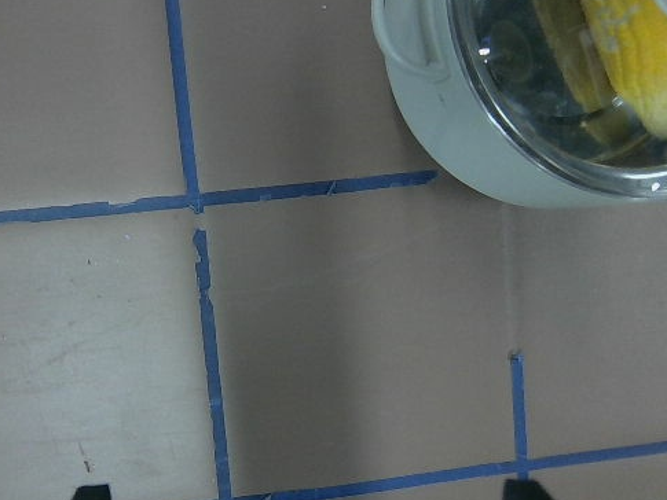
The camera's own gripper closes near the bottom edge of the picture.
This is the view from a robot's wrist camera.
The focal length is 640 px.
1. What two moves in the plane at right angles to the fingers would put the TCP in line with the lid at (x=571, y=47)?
20 cm to the right, 18 cm up
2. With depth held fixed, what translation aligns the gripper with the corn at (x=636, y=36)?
22 cm to the right, 17 cm up
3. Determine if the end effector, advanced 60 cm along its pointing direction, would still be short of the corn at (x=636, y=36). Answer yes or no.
no
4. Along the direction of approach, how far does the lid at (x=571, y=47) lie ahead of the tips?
roughly 30 cm
